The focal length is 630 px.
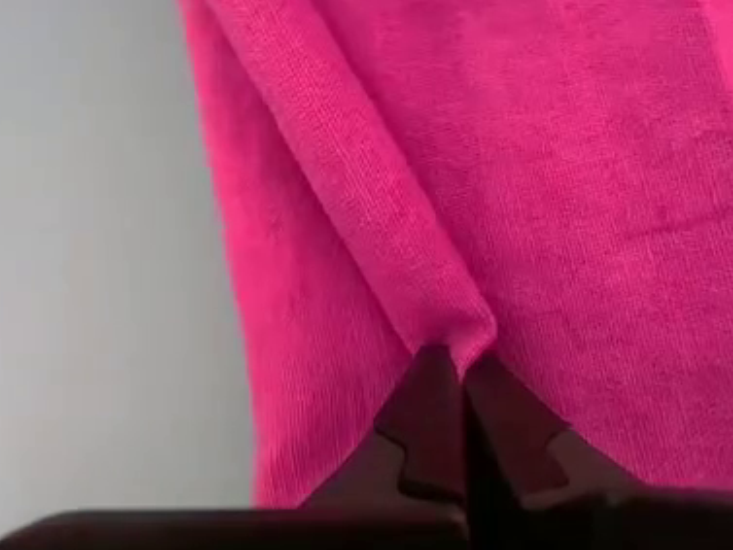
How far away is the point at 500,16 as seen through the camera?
0.130 metres

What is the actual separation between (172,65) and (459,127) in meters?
0.063

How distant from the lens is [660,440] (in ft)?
0.371

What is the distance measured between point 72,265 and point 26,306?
0.014 metres

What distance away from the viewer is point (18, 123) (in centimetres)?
14.2

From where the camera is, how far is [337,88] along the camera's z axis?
124 millimetres

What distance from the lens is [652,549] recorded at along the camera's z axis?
0.123 feet

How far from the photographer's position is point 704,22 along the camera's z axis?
12.2 cm

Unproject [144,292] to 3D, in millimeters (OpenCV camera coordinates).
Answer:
(-45, 4, 129)

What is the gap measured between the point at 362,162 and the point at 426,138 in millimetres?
16

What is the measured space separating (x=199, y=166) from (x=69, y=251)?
34mm

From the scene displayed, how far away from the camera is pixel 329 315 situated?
0.122 metres

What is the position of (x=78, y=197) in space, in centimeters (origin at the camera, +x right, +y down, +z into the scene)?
(-6.2, -1.7, 13.6)

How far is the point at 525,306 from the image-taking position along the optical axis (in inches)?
4.68

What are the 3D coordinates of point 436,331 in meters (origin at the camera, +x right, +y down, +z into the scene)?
(0.013, 0.011, 0.118)

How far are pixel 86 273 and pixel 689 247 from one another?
0.121 metres

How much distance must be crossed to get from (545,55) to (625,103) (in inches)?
0.74

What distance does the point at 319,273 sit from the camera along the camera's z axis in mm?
124
